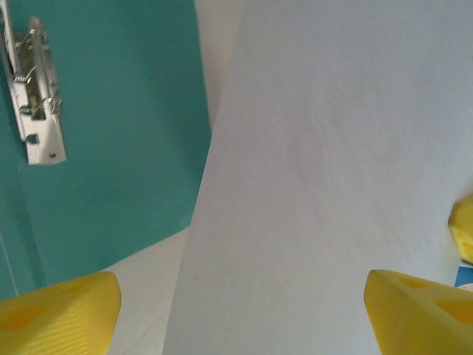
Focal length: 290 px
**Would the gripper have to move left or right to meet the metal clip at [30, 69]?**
Left

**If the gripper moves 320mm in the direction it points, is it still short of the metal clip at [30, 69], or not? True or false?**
False

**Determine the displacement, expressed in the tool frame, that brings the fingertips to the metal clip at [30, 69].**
162mm left, 50mm up and 166mm forward

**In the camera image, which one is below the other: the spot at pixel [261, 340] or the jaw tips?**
The spot at pixel [261, 340]

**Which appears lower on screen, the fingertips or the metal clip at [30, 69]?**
The fingertips

